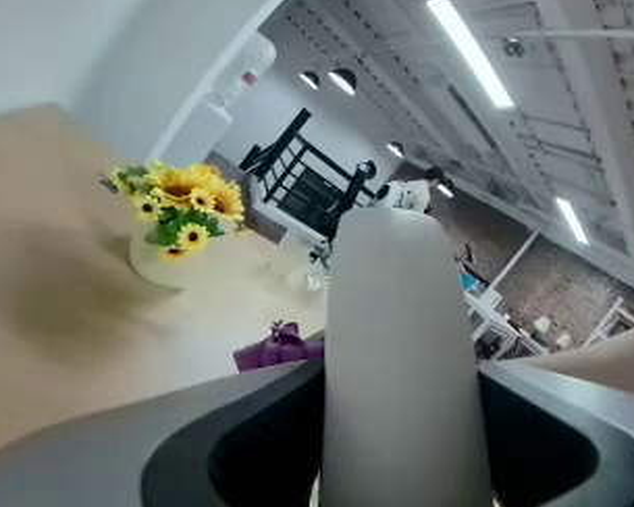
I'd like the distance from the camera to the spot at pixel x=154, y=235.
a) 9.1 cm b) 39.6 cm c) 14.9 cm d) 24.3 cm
b
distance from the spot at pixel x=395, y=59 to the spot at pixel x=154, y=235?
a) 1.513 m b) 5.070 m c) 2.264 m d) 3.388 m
b
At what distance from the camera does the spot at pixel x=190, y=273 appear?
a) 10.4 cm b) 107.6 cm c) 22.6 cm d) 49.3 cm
d
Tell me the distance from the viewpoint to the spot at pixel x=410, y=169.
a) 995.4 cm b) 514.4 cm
b
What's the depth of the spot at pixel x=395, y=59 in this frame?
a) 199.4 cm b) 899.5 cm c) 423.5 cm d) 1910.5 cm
c
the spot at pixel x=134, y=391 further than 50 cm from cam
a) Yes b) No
b
